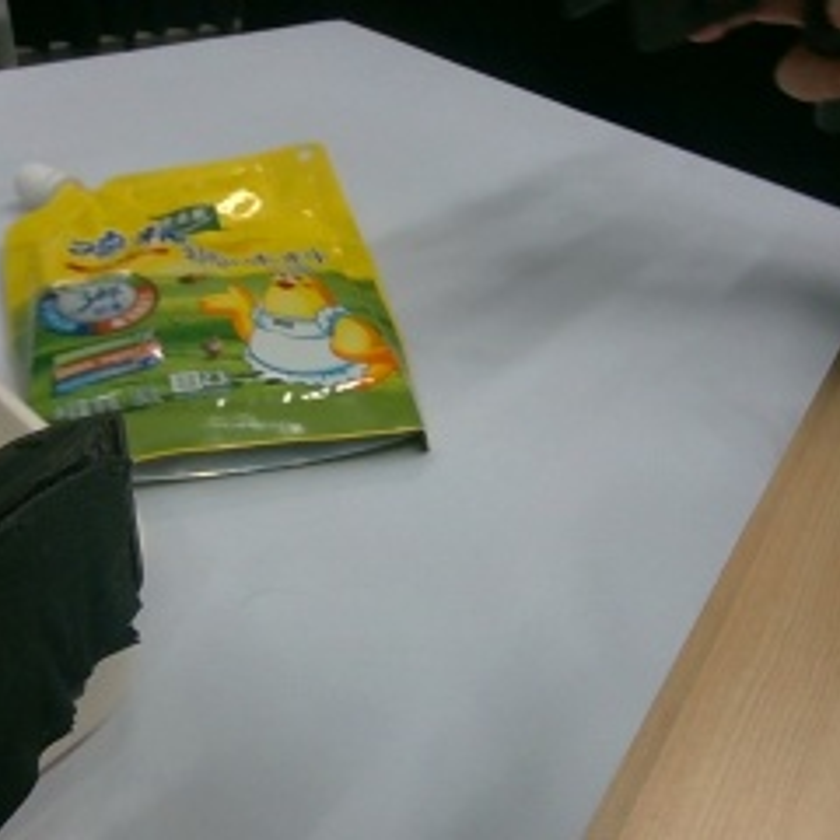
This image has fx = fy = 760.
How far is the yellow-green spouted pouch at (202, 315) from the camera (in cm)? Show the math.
Physical size ~ 14.3 cm
Edge pixels: (8, 331), (385, 301)
Size in the image = sqrt((385 - 8)**2 + (331 - 301)**2) = 378 px
Depth = focal length * physical size / size in the image = 760 * 14.3 / 378 = 28.8 cm
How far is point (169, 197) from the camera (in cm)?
35.8
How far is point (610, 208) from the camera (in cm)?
46.5
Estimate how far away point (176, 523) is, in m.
0.231
